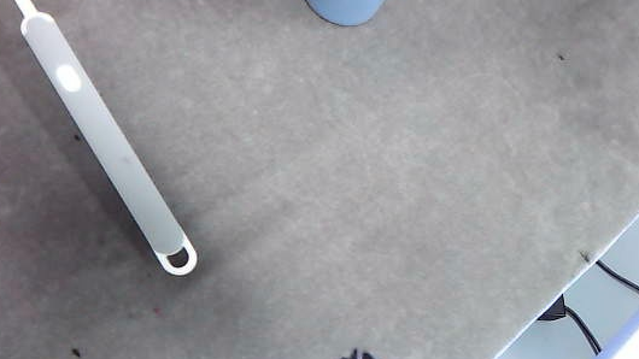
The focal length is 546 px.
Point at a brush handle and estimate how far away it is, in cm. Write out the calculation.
Location: (105, 149)
Edges: (78, 128), (108, 109)
Size in pixels = √((108 - 78)² + (128 - 109)²) = 36 px
True size ≈ 1.9 cm
Distance from the camera = focal length × true size / size in pixels = 546 × 1.9 / 36 = 28.8 cm
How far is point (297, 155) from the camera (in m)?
0.34
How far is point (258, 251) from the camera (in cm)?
31.9
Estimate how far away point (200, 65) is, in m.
0.34
